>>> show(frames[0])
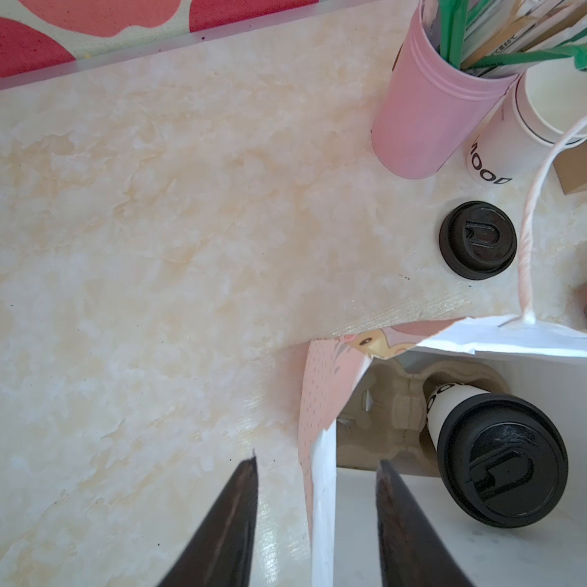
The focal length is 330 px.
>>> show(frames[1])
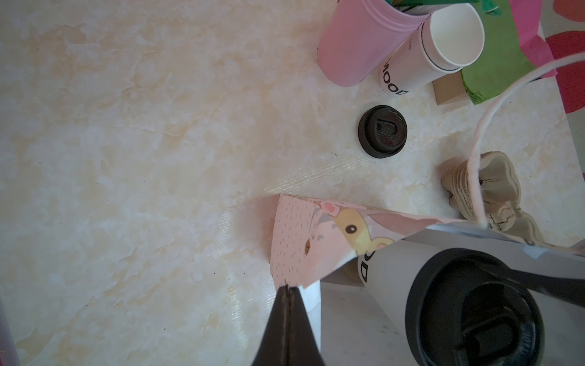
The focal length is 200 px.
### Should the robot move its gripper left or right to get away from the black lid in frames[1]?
left

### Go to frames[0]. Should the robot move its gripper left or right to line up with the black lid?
right

